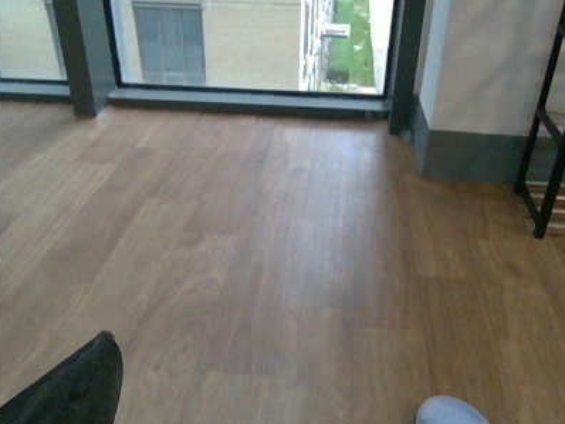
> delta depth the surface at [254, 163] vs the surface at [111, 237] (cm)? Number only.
25.9
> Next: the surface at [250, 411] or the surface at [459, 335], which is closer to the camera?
surface at [250, 411]
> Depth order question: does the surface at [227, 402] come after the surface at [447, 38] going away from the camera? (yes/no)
no
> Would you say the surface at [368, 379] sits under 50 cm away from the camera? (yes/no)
no
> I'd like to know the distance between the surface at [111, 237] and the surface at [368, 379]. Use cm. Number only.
53.6
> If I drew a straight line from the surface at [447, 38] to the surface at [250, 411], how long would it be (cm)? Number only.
83.1
